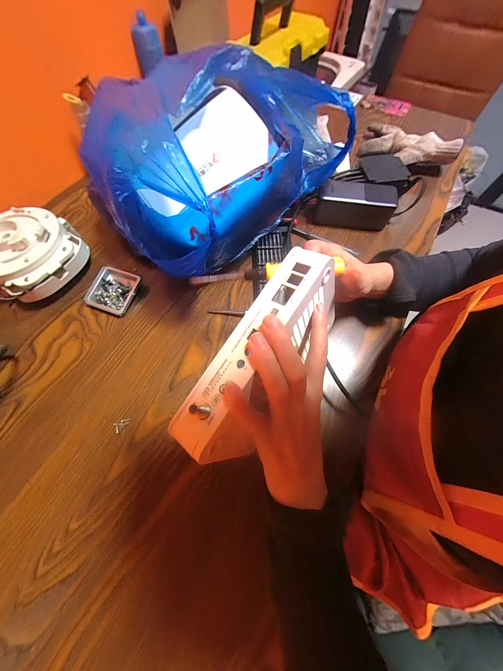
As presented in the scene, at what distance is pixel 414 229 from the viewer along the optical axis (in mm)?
396

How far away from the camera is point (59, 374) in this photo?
303 mm

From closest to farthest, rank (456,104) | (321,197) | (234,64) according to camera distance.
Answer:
(234,64) → (321,197) → (456,104)

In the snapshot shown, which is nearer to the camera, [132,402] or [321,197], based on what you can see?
[132,402]

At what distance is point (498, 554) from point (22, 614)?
392 millimetres

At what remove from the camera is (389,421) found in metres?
0.22

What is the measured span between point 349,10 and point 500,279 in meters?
1.08

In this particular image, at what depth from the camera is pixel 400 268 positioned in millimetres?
271

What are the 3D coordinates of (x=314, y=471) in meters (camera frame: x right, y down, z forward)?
(0.051, 0.110, 0.176)

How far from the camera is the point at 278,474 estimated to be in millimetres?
176

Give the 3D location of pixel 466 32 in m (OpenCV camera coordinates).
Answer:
(0.592, -0.835, 0.602)

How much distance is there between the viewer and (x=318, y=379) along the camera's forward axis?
0.597ft

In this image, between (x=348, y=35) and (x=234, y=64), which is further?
(x=348, y=35)

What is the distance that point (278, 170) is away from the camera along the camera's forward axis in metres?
0.26

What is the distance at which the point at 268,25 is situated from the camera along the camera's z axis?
15.91 inches

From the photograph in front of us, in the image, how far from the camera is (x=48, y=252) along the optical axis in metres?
0.32

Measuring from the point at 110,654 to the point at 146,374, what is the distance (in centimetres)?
25.9

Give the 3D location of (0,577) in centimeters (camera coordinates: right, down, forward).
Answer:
(-25.1, 24.2, 21.8)

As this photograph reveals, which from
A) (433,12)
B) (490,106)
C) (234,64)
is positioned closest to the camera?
(234,64)

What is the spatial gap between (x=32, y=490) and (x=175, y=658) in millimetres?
221

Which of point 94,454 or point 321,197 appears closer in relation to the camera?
point 94,454

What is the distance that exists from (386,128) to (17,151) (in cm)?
171.7

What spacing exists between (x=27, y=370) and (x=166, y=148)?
0.34 metres
